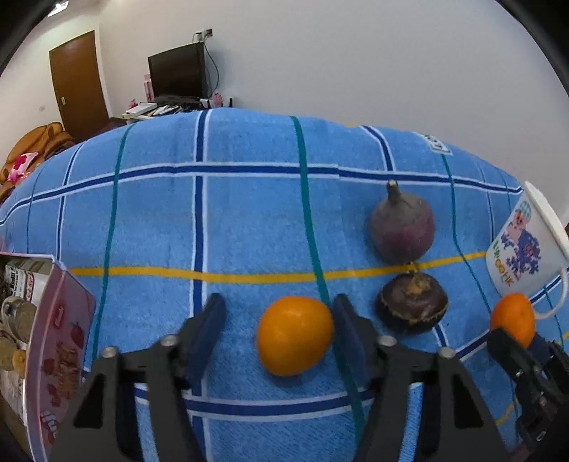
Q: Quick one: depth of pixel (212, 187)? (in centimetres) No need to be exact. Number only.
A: 15
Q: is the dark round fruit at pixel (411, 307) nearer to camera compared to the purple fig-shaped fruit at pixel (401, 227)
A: Yep.
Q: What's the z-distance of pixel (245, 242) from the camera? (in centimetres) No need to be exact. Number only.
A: 15
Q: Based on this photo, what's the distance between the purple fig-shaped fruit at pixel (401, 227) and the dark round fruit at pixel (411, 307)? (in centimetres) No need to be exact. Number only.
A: 5
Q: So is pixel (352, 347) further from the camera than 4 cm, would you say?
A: Yep.
